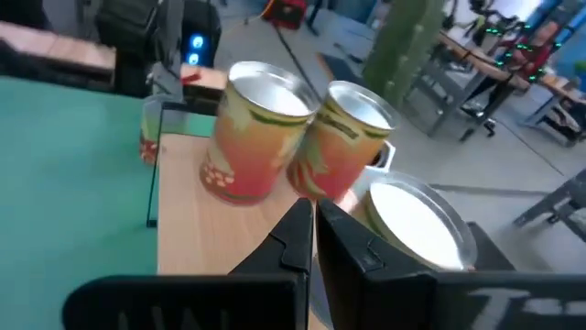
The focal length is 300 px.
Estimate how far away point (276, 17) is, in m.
3.740
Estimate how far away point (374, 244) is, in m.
0.070
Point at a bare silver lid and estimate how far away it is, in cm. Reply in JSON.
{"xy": [269, 86], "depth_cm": 21.4}
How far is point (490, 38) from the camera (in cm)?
302.9
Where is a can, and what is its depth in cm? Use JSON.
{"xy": [269, 104], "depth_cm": 19.8}
